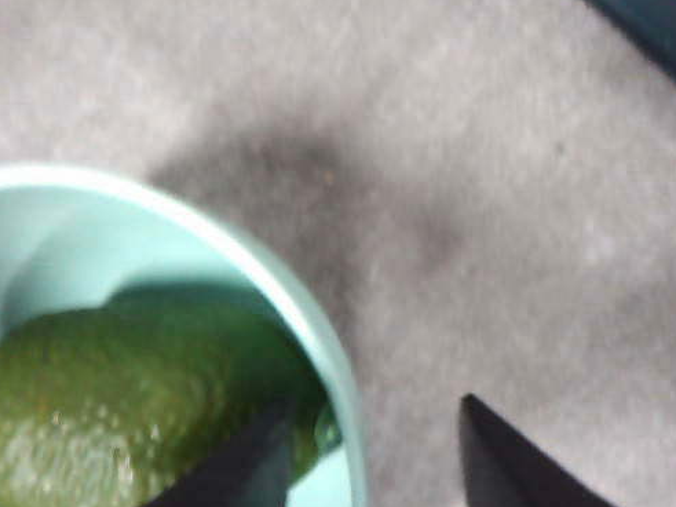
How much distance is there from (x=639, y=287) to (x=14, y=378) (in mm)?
140

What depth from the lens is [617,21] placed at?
0.14m

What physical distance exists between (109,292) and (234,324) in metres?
0.04

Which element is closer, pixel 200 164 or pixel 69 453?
pixel 69 453

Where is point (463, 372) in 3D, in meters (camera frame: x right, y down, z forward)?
(0.032, 0.031, 0.157)

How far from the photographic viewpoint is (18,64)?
177mm

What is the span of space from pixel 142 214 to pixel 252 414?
0.168 ft

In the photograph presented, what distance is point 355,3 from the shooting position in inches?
6.03

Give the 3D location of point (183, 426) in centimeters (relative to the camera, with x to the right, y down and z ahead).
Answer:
(-3.0, 3.4, 12.4)

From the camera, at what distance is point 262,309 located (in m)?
0.16

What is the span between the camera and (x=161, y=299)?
16.4cm

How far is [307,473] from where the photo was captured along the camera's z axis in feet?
0.45

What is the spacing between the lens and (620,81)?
0.462 feet

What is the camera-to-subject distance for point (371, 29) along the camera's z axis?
0.502 feet

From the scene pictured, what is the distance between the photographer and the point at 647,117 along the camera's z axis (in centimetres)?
14.0

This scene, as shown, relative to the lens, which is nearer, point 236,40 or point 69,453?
point 69,453

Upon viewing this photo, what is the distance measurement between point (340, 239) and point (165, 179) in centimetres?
5.0

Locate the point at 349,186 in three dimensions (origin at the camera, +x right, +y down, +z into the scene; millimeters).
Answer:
(3, -17, 159)

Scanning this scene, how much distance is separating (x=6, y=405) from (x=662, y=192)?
0.15 meters

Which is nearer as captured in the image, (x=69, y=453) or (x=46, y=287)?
(x=69, y=453)

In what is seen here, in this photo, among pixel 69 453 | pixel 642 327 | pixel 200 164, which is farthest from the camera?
pixel 200 164

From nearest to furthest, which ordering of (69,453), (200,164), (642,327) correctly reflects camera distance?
(69,453), (642,327), (200,164)
